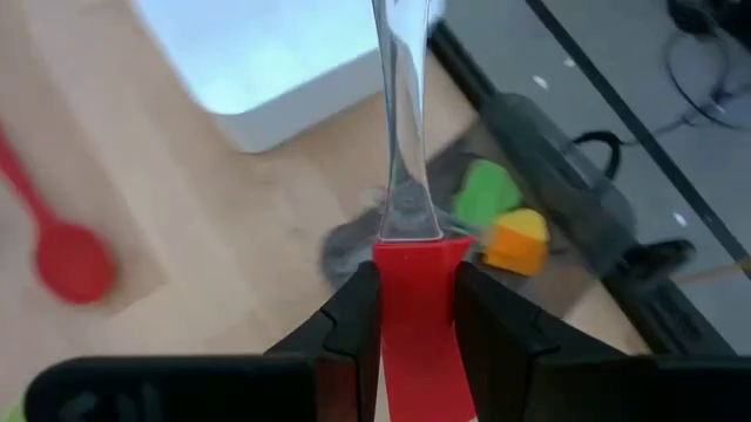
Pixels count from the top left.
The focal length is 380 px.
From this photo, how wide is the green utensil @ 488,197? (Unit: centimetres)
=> 4.9
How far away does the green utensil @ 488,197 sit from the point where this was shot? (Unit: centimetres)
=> 32.2
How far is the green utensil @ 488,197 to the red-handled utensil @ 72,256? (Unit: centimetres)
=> 31.7
